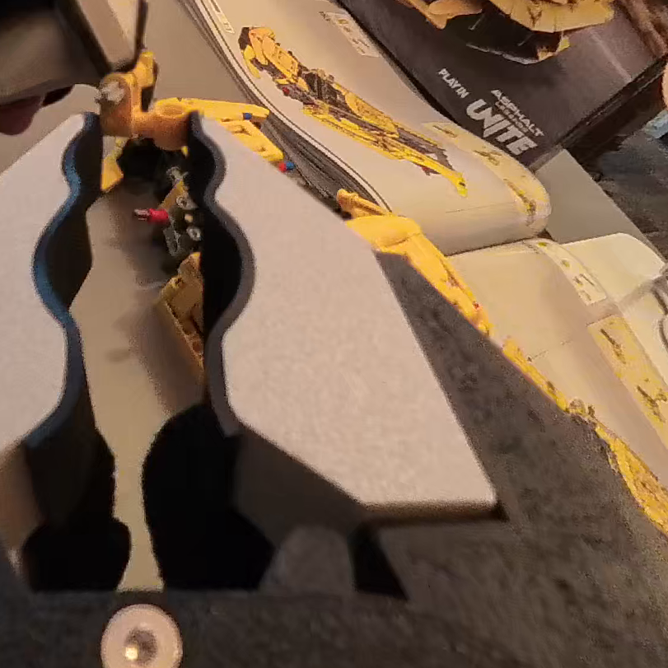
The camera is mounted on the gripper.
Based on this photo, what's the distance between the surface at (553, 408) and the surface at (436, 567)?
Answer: 0.025 m
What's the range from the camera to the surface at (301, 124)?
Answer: 0.400 m
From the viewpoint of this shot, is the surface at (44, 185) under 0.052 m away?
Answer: no
